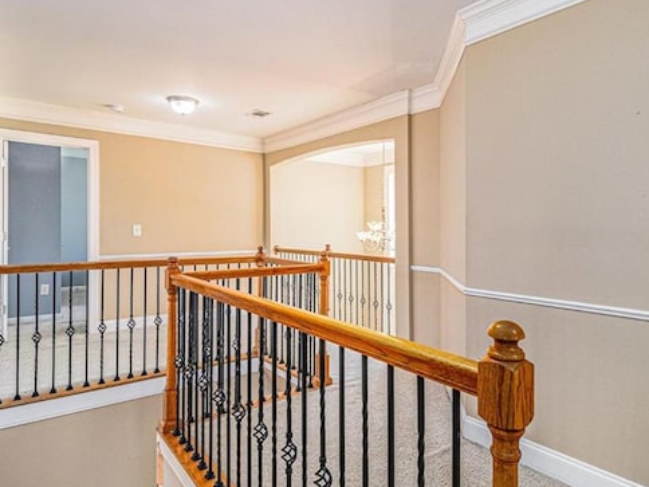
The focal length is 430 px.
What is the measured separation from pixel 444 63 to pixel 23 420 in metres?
3.77

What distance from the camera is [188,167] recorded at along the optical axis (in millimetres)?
5187

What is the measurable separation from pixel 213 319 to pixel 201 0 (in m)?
1.67

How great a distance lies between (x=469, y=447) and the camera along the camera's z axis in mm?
2294

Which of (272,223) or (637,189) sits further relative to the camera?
(272,223)

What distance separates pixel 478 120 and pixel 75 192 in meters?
5.71

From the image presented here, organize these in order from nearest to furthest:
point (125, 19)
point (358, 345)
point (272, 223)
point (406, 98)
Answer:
1. point (358, 345)
2. point (125, 19)
3. point (406, 98)
4. point (272, 223)

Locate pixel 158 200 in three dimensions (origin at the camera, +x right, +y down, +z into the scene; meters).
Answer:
(-1.86, -0.48, 4.99)

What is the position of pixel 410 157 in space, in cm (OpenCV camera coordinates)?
(76, -75, 375)

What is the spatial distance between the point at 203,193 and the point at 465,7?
380 centimetres

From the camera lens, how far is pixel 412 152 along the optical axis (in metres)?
3.75

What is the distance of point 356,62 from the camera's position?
3070 mm

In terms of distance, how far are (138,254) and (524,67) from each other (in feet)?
13.9

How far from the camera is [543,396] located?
2.06 m

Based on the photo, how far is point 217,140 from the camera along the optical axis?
5361 mm

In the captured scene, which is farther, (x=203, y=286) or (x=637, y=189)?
(x=203, y=286)

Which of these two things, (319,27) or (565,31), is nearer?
(565,31)

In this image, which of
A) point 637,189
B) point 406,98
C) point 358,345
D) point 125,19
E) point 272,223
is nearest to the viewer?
point 358,345

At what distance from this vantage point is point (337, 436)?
91.2 inches

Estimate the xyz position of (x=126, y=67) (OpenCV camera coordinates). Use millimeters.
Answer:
(-1436, -1280, 3235)

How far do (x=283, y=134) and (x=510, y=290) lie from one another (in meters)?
3.77

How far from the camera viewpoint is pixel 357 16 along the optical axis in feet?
7.94

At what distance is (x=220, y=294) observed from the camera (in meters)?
1.94
